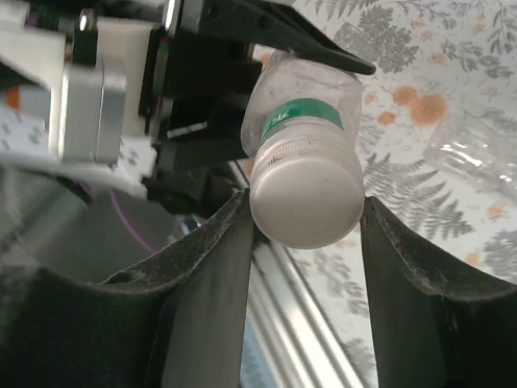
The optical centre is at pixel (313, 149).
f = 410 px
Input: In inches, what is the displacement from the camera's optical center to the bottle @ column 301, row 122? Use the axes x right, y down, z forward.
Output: (-0.2, -0.4, 6.1)
